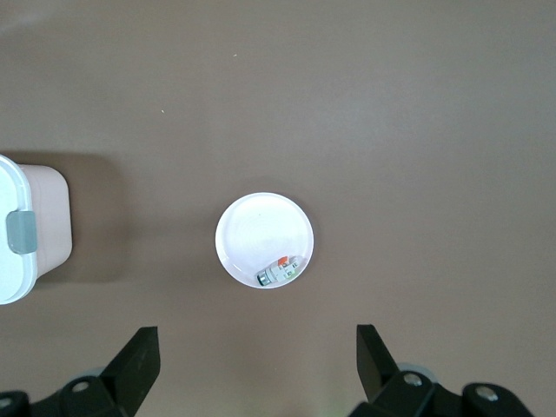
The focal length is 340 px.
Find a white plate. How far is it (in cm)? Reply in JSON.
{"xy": [265, 239], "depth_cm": 64.0}
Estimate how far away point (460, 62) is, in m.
0.584
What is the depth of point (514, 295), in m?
0.639
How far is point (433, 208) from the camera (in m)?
0.622
